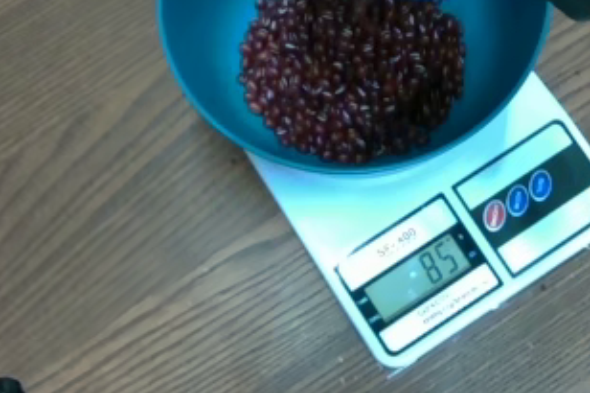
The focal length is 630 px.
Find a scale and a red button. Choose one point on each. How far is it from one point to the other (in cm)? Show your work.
Scale: at (435, 234), depth ≈ 31.8 cm
Red button: at (495, 211), depth ≈ 31.9 cm
Difference in the image plane ≈ 3.3 cm
Depth difference = 31.9 - 31.8 = 0.1 cm
Distance = √(difference in the image plane² + depth difference²) = √(3.3² + 0.1²) = 3.3 cm
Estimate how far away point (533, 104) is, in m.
0.33
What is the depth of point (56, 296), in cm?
34.5
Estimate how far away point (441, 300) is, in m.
0.31
